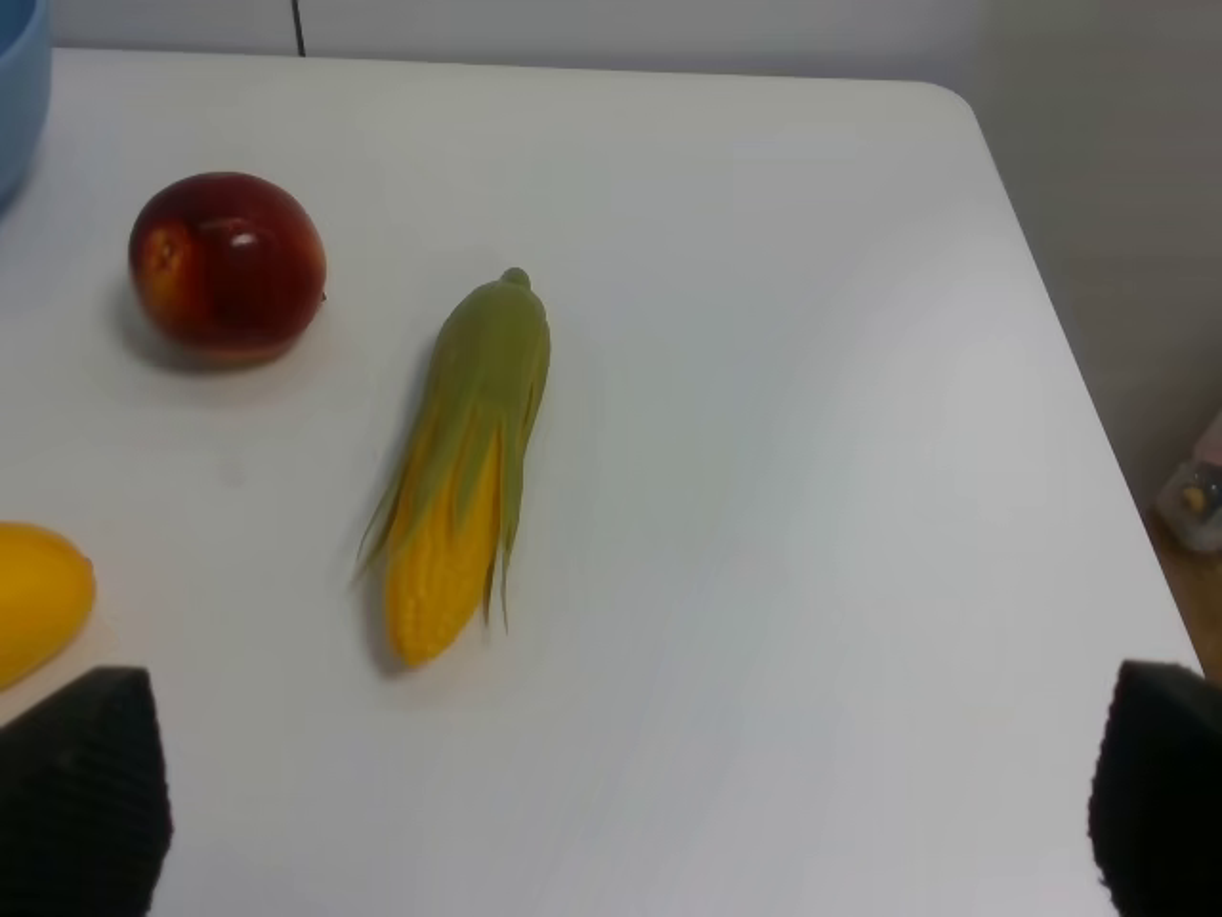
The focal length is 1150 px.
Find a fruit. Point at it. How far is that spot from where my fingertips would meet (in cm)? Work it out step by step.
Where the fingertips would meet: at (651, 761), depth: about 12.0 cm
Fruit: at (226, 262), depth: about 46.1 cm
Ahead = object depth - fingertip depth = 46.1 - 12.0 = 34.1 cm
Right of the fingertips: about -15.6 cm
Down from the fingertips: about -11.1 cm
Distance = sqrt(ahead^2 + right^2 + down^2) = sqrt(34.1^2 + (-15.6)^2 + (-11.1)^2) = 39.1 cm
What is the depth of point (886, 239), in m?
0.598
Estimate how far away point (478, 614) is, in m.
0.440
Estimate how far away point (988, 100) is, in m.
0.723
